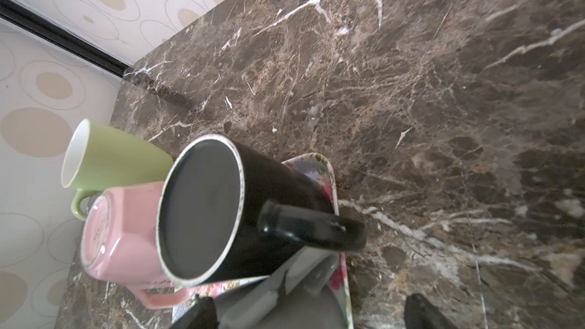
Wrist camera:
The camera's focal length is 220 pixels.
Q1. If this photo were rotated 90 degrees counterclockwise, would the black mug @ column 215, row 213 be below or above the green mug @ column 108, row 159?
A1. above

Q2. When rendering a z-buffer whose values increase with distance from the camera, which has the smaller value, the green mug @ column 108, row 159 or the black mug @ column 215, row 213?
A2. the black mug

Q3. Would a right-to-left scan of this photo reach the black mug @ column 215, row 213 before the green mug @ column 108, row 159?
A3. yes

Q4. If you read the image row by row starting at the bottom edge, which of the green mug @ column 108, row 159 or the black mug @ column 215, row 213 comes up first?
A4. the black mug

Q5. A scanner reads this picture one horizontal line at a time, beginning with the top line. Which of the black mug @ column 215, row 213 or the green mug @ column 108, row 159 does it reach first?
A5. the green mug

